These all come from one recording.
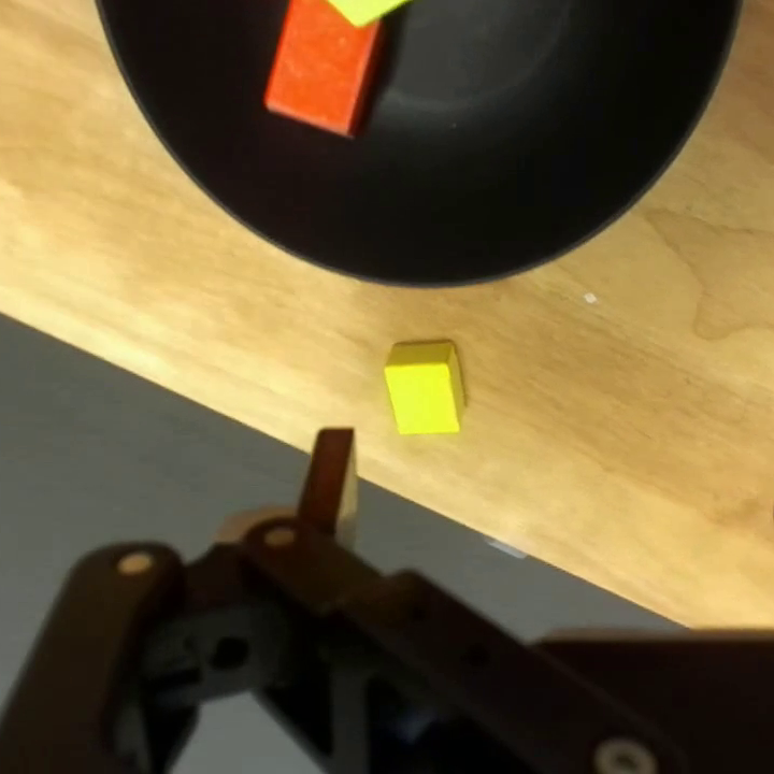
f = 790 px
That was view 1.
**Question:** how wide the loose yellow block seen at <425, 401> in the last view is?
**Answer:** My estimate is 3.3 centimetres.

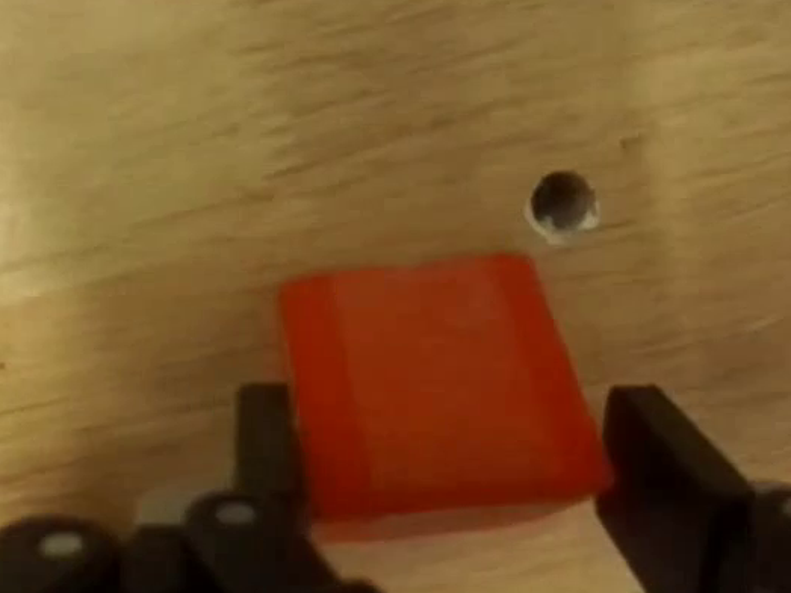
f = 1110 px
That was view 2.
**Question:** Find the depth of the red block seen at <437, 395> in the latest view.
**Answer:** It's about 15.3 centimetres away.

